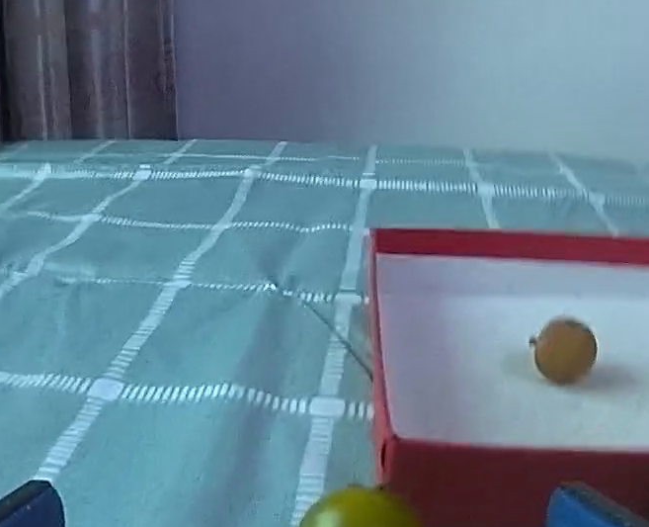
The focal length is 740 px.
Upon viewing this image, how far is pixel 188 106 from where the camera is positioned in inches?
55.85

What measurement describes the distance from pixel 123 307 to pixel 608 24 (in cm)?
103.3

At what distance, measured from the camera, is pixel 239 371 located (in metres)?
0.300

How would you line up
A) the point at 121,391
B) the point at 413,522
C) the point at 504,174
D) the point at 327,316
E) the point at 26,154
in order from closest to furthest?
the point at 413,522 → the point at 121,391 → the point at 327,316 → the point at 504,174 → the point at 26,154

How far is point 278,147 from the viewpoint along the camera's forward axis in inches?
28.16

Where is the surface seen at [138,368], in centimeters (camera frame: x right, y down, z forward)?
(-7.8, 4.4, 30.1)

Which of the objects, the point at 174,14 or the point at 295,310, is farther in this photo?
the point at 174,14

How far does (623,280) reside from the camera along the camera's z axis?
373 millimetres

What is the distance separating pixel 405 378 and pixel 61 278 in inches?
8.01

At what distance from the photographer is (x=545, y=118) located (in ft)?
3.938

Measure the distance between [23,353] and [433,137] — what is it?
1.055 metres

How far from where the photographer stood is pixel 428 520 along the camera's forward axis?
0.208 m

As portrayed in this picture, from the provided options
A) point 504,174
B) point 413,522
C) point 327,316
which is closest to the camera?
point 413,522

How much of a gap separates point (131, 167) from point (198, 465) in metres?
0.401

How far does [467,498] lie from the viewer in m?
0.205

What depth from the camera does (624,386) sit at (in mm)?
291

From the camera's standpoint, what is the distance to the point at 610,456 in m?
0.197

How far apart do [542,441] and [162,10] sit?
129.2cm

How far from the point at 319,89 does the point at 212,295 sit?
100.6 cm

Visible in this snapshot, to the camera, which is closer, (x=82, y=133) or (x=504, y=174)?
(x=504, y=174)

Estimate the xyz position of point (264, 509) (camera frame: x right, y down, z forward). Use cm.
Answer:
(-1.9, 7.6, 21.9)

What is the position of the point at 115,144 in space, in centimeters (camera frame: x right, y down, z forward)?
(-21.3, -12.3, 72.8)

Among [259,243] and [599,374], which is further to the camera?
[259,243]
